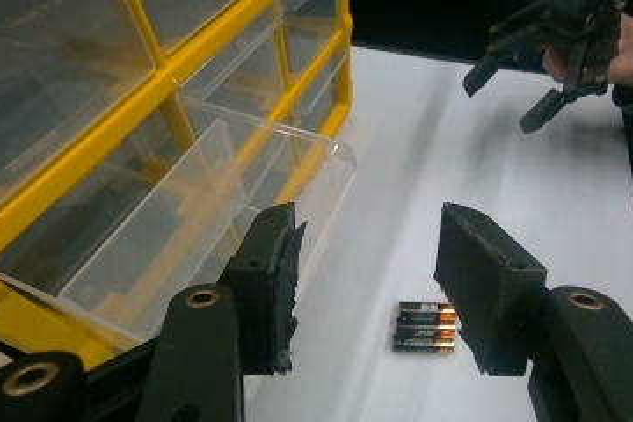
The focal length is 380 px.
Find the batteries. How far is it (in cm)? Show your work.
Position in the image: (424, 326)
Endpoints: (425, 303), (425, 350)
Span in the image = 350 − 303 = 47 px
Actual span ≈ 3.9 cm
Depth = focal length × actual span ÷ span in the image = 380 × 3.9 ÷ 47 = 31.5 cm
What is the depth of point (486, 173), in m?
0.439
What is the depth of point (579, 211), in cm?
40.1
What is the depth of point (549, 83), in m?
0.543
